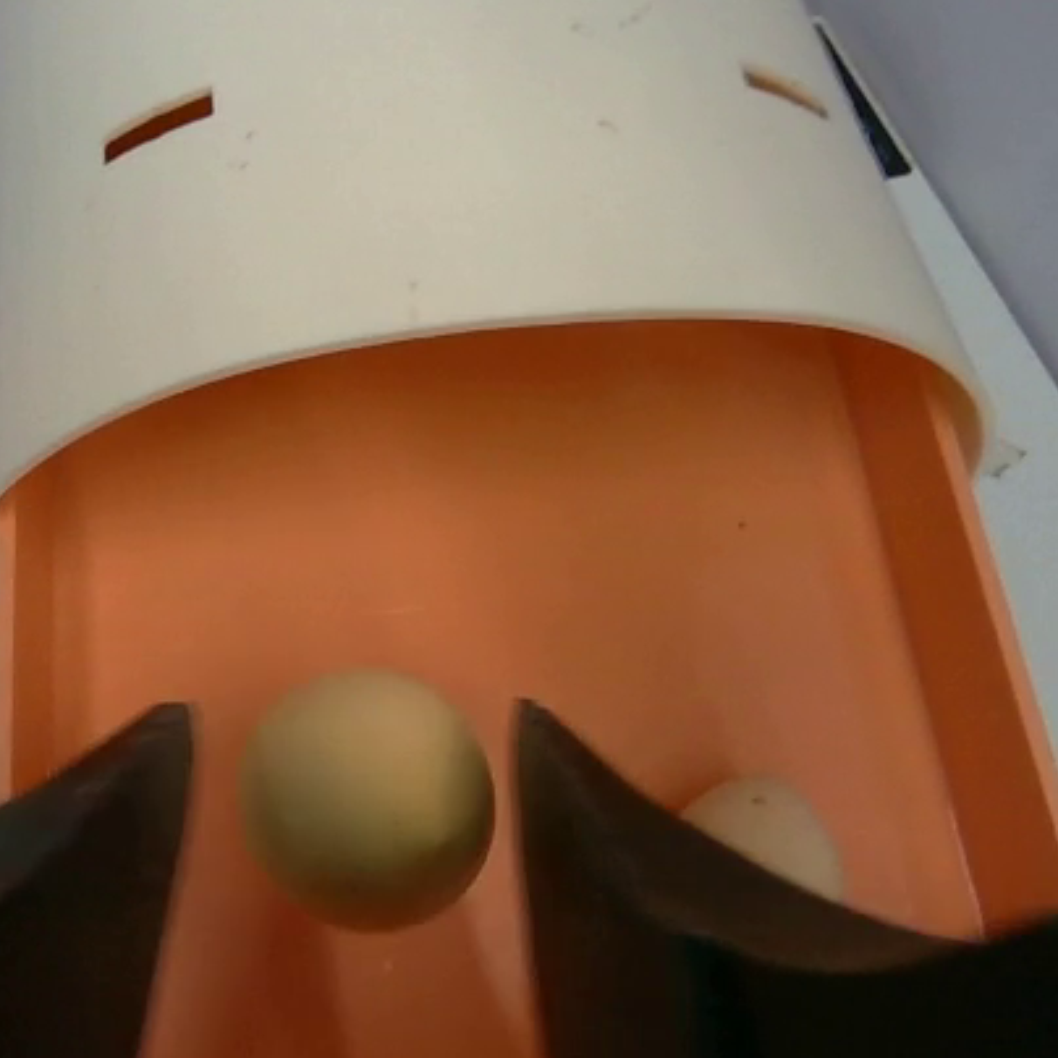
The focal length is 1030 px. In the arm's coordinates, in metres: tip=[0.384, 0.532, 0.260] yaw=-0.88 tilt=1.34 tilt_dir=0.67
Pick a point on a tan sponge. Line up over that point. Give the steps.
Tan sponge: pixel (370, 797)
Where the gripper would land: (350, 729)
Error right in the picture ≈ 0.003 m
Error up in the picture ≈ -0.013 m
Picture right, in the arm's axes = (cos(yaw), sin(yaw)) = (cos(-0.88), sin(-0.88)) = (0.637, -0.771)
Picture up, in the arm's axes = (-sin(yaw), cos(yaw)) = (0.771, 0.637)
Move = error right × picture right + error up × picture up = 0.003 × (0.637, -0.771) + (-0.013) × (0.771, 0.637) = (-0.008, -0.011) m
Target = tip + move = (0.384, 0.532) + (-0.008, -0.011) = (0.376, 0.521) m
Length of the move = √((-0.008)² + (-0.011)²) = 0.014 m
Already lined up (within 0.02 m)? 0.014 < 0.02, so yes
